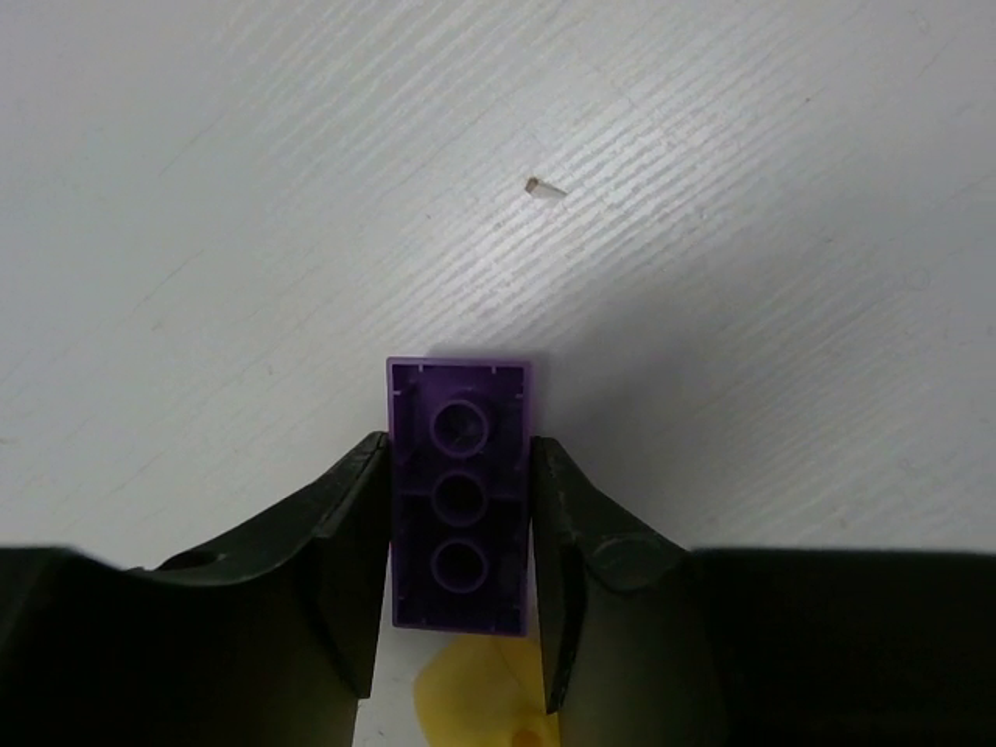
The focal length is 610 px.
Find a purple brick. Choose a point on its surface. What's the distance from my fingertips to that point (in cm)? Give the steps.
Where the fingertips would meet: at (464, 448), depth: about 14.9 cm
Purple brick: at (458, 411), depth: about 13.8 cm
Ahead = object depth - fingertip depth = 13.8 - 14.9 = -1.1 cm
Right of the fingertips: about -0.1 cm
Down from the fingertips: about -1.0 cm
Distance = sqrt(ahead^2 + right^2 + down^2) = sqrt((-1.1)^2 + (-0.1)^2 + (-1.0)^2) = 1.5 cm
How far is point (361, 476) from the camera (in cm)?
11.3
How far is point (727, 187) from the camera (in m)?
0.14
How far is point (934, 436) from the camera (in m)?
0.14
